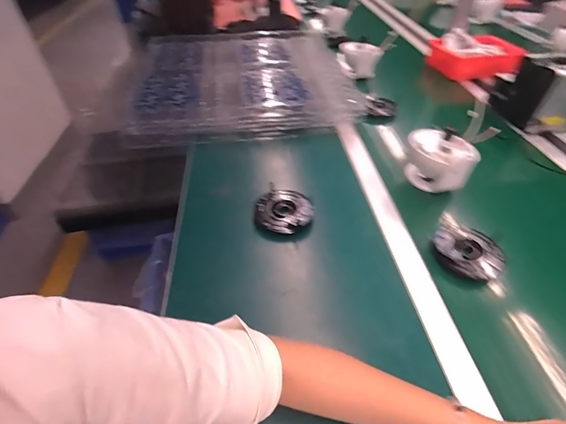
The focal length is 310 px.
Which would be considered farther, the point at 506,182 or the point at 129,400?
the point at 506,182

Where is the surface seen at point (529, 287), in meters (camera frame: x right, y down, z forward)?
(0.712, 0.219, 0.902)

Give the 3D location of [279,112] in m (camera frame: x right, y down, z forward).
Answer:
(-0.008, -0.231, 0.720)

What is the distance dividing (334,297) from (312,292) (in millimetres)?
33

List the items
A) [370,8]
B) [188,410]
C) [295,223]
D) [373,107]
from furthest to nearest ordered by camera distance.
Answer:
1. [370,8]
2. [373,107]
3. [295,223]
4. [188,410]

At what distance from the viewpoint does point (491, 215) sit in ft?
3.051

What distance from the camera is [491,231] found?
93.7 centimetres

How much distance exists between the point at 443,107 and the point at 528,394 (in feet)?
3.414

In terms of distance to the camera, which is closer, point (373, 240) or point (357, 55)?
point (373, 240)

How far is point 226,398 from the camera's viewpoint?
21.9cm

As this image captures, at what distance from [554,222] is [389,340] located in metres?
0.752

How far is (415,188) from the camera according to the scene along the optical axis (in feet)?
2.130

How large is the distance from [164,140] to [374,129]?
0.487 meters

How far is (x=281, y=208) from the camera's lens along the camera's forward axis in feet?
1.797

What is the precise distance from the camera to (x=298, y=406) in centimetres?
30.6

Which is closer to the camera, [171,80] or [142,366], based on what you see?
[142,366]

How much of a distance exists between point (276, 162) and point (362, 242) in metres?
0.280

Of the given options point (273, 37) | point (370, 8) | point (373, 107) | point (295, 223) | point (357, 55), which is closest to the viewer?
point (295, 223)

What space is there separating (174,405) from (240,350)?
67 millimetres

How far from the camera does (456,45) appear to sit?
1.077 m

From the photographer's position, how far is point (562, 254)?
2.776ft

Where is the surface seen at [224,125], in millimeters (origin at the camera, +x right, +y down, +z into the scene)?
(-133, -199, 714)

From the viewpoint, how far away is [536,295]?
89.0cm
